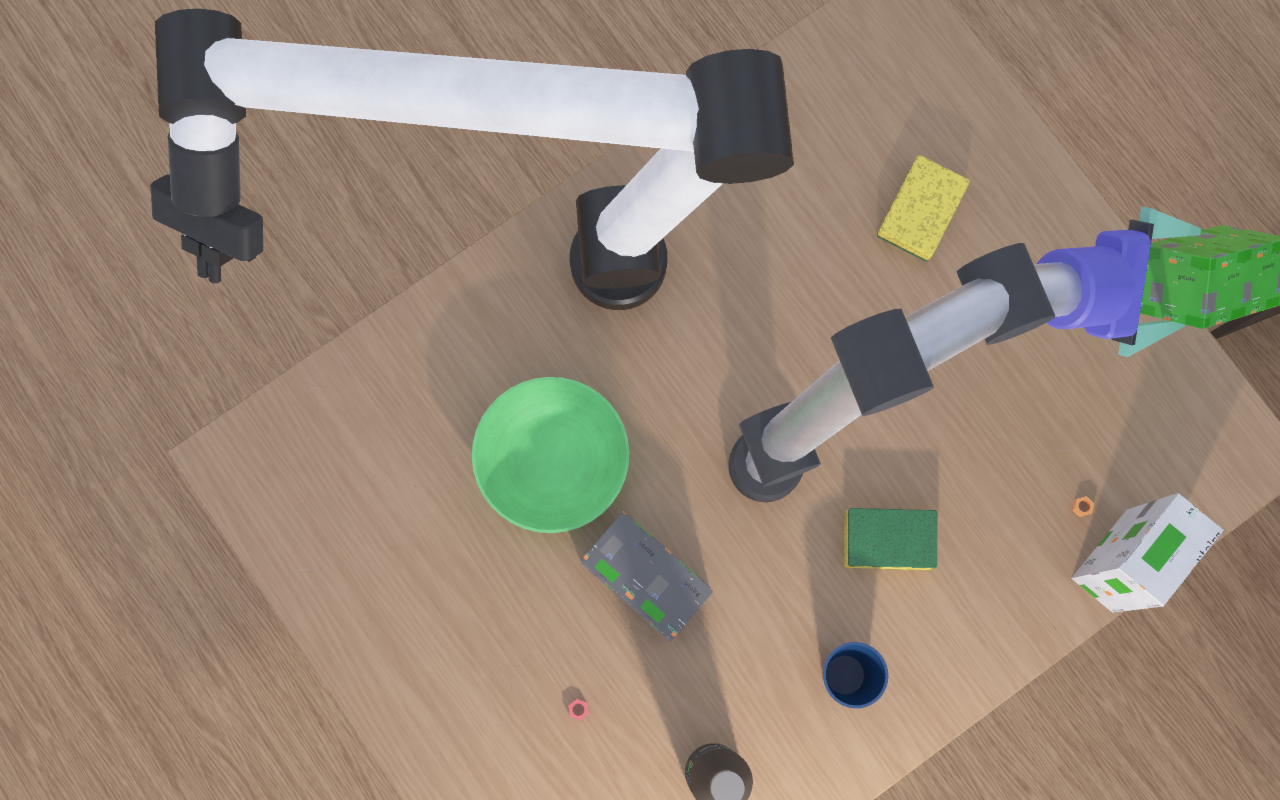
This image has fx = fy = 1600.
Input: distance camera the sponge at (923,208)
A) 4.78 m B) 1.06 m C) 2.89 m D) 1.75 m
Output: D
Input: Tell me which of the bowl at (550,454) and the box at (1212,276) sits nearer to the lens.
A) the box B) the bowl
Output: A
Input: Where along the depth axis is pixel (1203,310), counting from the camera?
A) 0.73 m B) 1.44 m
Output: B
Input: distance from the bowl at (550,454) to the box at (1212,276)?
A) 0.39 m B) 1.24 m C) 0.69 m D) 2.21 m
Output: C
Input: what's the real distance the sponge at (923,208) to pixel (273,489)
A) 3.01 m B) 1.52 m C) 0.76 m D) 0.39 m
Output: C
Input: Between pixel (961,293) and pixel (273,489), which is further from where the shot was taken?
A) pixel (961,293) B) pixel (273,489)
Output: B
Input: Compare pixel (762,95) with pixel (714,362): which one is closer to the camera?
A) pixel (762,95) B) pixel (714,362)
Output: A
